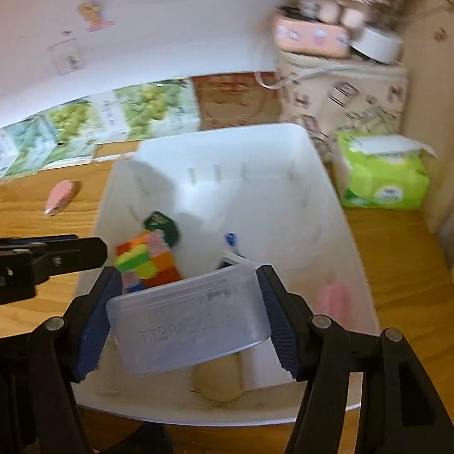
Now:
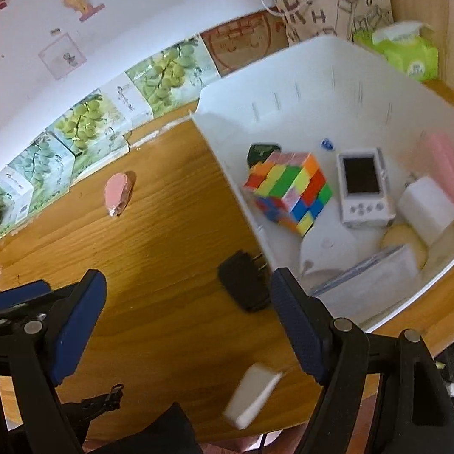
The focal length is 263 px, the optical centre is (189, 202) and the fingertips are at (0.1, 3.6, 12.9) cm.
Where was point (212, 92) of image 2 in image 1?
[150, 146]
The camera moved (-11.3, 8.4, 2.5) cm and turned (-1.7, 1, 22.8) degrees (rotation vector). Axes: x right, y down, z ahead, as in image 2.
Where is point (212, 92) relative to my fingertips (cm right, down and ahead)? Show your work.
Same point in image 1: (150, 146)
Lens distortion: small
Corrected for the turn = (150, 146) rotated by (1.7, -1, -22.8) degrees = (125, 158)
Disparity in x = 125 - 212 = -87 px
Pixels from centre = 125 - 189 = -64 px
Depth = (focal length * move right - pixels from centre * move ahead) / disparity = (263 * (-11.3) - (-64) * 2.5) / (-87) = (-2971.9 - (-160)) / (-87) = -2811.9 / (-87) = 32.3 cm
Right of the camera ~ 3.0 cm
Down from the camera ~ -14.4 cm
Offset = (right, down, depth) - fingertips = (3.0, -14.4, 32.3) - (0.1, 3.6, 12.9) = (2.9, -18.0, 19.4) cm
Between the fingers? no
